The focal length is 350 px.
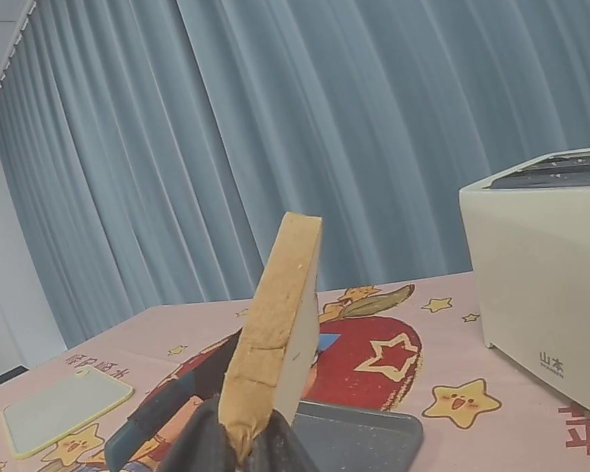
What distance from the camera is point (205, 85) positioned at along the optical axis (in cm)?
124.5

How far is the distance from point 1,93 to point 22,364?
111.22 inches

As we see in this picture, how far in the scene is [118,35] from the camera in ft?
4.745

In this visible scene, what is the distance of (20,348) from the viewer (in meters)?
2.930

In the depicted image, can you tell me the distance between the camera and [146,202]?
5.594ft

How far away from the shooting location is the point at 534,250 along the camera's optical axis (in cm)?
22.3

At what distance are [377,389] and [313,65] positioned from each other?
98.6 centimetres

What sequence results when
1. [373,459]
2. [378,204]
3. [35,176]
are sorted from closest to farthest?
[373,459], [378,204], [35,176]

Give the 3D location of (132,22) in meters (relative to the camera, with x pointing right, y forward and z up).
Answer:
(-0.737, 1.385, 1.006)

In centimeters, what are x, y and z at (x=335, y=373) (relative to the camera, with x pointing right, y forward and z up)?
(4.7, 38.4, -15.2)

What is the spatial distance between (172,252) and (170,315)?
2.980 ft

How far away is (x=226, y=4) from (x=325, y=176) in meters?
0.709

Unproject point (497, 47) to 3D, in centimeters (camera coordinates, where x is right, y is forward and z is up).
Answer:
(53.2, 79.3, 47.3)

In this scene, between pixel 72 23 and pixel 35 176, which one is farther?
pixel 35 176

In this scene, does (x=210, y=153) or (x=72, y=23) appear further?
(x=72, y=23)

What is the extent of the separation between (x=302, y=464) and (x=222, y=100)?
1.321 metres

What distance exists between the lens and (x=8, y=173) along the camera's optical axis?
287.5cm

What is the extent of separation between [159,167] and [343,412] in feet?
4.954

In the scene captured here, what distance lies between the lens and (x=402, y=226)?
3.500 feet

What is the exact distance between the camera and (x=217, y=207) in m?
1.417

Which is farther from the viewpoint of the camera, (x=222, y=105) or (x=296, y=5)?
(x=222, y=105)

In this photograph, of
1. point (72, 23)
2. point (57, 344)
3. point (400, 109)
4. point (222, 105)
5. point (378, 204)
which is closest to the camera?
point (400, 109)

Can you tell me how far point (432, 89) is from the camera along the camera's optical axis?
35.47 inches
